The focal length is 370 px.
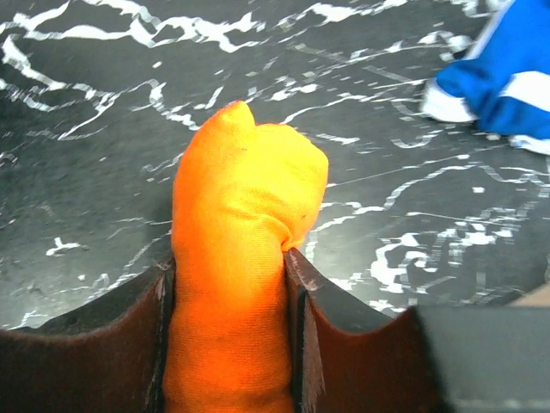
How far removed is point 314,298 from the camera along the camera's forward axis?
9.0cm

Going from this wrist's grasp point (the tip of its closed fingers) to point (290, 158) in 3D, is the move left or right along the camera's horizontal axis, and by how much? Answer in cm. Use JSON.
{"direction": "right", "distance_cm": 2.2}

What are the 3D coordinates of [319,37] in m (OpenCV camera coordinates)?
(0.032, -0.122, 0.272)

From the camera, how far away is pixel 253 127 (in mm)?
126

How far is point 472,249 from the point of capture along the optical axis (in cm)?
27.1

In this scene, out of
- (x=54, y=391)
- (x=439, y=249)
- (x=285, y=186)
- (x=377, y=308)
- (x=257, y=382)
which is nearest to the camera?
(x=54, y=391)

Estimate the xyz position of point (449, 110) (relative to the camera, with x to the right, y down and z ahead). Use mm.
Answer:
(127, -70, 279)

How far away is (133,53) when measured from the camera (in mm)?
230

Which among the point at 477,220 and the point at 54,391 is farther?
the point at 477,220

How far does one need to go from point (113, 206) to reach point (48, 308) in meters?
0.063

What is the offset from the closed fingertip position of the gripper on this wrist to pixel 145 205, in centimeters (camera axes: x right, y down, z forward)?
(-5.9, -2.0, 6.5)

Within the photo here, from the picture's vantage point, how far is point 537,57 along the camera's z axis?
270mm

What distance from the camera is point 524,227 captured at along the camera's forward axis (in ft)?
0.945

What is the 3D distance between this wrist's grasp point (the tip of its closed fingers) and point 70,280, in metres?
0.106

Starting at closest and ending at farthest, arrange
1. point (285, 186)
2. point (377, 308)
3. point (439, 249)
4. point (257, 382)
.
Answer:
point (257, 382), point (285, 186), point (377, 308), point (439, 249)

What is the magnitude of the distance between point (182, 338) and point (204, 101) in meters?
0.173

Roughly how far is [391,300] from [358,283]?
25 mm

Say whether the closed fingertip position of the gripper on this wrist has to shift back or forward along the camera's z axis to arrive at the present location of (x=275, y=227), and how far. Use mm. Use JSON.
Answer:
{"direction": "back", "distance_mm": 33}

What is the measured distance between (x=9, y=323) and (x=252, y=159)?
0.162 m

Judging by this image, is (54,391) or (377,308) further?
(377,308)

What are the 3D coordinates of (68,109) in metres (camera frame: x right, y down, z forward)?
(-0.122, -0.057, 0.212)

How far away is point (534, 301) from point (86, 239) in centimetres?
29.0

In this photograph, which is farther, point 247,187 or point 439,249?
point 439,249

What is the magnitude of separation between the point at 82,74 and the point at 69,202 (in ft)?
0.260

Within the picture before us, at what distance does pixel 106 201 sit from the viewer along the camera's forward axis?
20.7 cm

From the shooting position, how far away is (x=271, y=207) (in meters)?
0.116

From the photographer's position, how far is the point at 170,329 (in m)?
0.114
